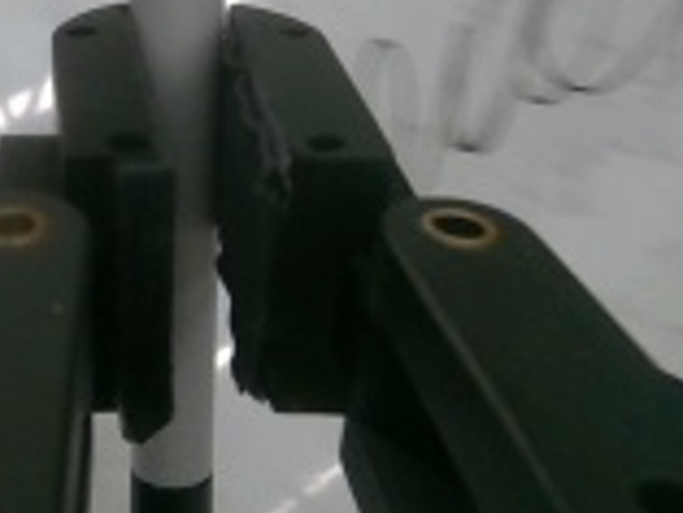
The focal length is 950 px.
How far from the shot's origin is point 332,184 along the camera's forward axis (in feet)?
0.281

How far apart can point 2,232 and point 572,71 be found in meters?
0.180

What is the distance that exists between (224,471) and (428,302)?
0.110 metres

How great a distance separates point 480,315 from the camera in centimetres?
7.5

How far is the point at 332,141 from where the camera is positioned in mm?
88

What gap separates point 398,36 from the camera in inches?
8.24

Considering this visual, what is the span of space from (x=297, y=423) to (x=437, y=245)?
11.0 centimetres

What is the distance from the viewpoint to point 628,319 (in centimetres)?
23.5

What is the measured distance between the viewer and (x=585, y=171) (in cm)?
23.3

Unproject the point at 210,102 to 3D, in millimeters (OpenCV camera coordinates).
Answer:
(-15, -17, 106)

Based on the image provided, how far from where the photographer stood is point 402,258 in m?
0.081

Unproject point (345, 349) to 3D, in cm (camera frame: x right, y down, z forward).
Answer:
(0.0, 0.9, 9.3)

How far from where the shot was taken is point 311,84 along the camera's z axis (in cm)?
9.6

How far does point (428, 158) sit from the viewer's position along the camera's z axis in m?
0.210

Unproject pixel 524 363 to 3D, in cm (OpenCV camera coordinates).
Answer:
(1.2, 0.7, 7.1)
